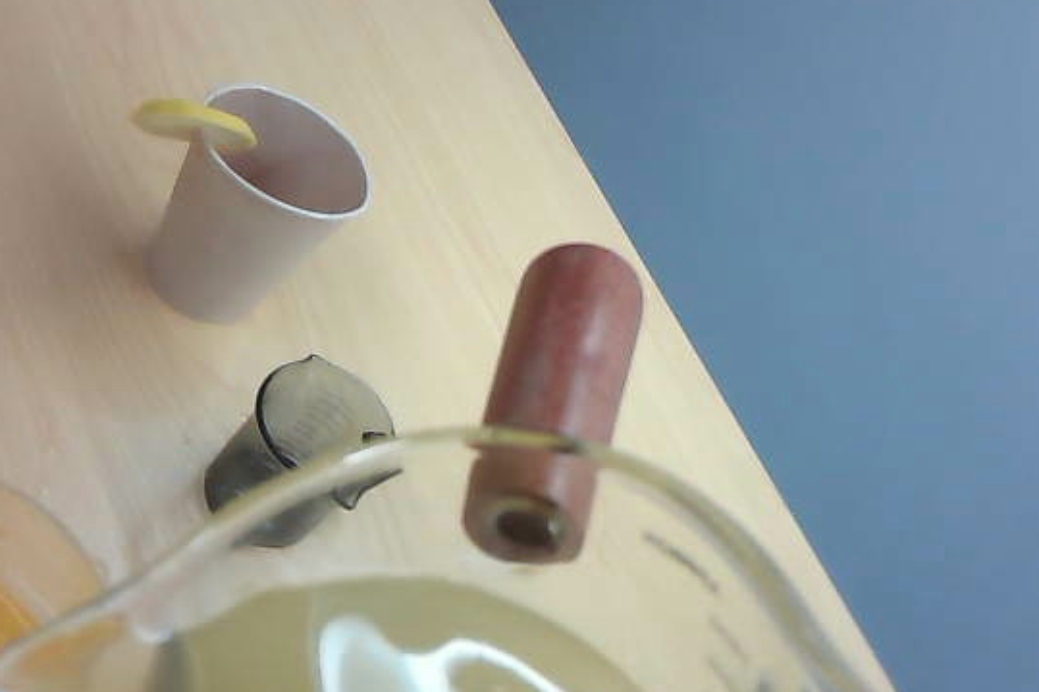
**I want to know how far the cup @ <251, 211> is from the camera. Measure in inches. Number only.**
14.0

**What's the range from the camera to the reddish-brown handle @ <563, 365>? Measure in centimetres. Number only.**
10.4

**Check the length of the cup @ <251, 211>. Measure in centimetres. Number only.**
10.8

